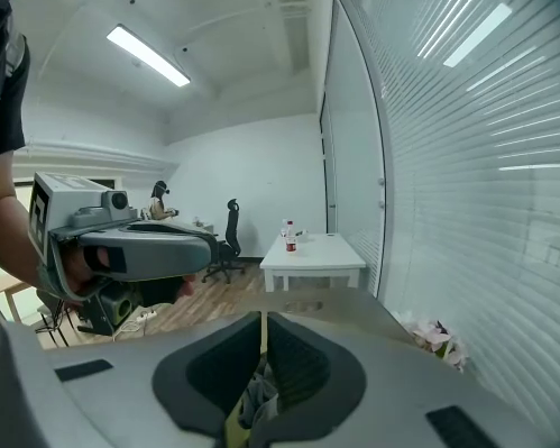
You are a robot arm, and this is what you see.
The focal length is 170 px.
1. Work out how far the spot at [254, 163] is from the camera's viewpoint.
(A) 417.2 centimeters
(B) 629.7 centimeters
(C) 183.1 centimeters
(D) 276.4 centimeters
D
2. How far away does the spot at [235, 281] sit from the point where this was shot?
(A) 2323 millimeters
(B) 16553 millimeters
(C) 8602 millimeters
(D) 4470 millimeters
A
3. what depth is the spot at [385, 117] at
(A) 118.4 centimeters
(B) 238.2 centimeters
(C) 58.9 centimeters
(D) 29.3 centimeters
C
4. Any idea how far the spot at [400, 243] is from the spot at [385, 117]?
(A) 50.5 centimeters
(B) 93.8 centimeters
A
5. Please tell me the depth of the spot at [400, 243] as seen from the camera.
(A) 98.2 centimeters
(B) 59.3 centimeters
B
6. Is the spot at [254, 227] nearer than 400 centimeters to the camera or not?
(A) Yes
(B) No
A
